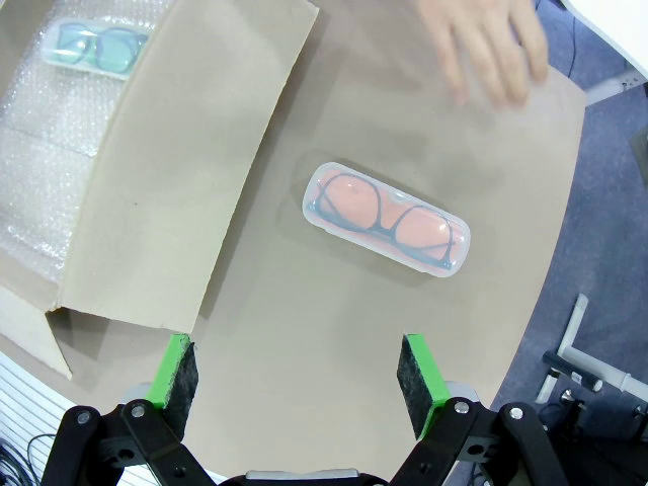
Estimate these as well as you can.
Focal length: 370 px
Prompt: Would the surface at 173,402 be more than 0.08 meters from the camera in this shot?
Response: Yes

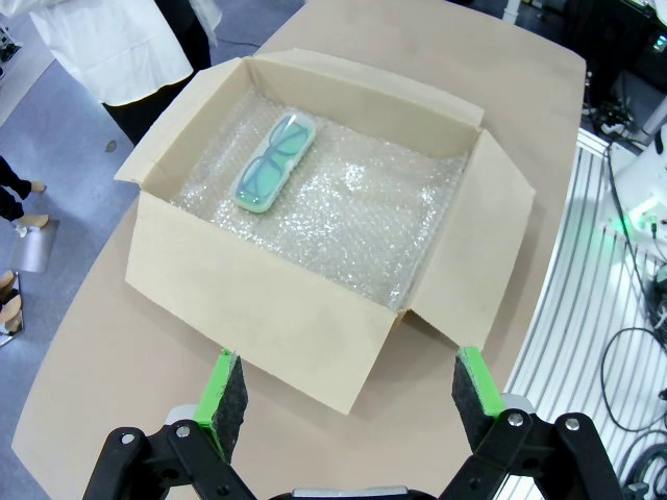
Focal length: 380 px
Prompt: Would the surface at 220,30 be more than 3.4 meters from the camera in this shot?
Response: No

